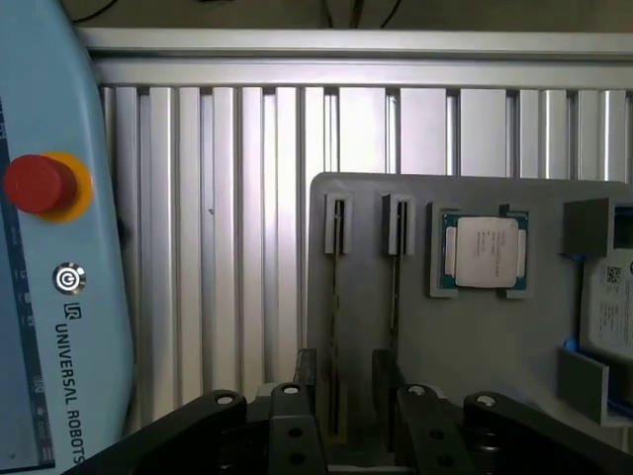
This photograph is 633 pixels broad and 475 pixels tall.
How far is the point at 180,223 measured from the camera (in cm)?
25.1

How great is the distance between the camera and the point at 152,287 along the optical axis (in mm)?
249

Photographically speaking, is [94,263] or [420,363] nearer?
[94,263]

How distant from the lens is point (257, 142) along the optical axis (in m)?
0.25

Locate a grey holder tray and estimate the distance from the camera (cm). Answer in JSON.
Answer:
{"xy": [475, 336], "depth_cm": 24.5}

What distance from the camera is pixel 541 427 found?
8.6cm

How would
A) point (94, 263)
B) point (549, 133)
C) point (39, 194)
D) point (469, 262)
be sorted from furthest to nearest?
point (549, 133), point (469, 262), point (94, 263), point (39, 194)

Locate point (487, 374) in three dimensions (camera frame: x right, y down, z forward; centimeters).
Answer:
(10.9, 8.4, 24.6)

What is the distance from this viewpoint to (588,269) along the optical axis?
23.5 centimetres

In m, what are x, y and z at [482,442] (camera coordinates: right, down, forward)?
(0.041, 0.049, 0.094)

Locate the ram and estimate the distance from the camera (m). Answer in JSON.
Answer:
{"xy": [336, 296], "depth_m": 0.243}

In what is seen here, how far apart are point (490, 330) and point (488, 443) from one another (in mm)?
167

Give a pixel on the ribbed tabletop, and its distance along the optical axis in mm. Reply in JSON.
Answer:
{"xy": [218, 257], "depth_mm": 251}

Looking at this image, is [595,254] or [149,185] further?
[149,185]

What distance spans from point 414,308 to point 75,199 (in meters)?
0.20

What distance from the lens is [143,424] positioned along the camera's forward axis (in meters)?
0.25

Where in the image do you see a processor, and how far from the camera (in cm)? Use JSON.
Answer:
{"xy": [484, 251], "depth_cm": 23.2}

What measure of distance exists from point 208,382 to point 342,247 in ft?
0.41

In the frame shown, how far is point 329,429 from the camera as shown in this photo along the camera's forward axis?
8.90 inches

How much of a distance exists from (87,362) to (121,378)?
20mm

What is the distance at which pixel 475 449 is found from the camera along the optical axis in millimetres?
94
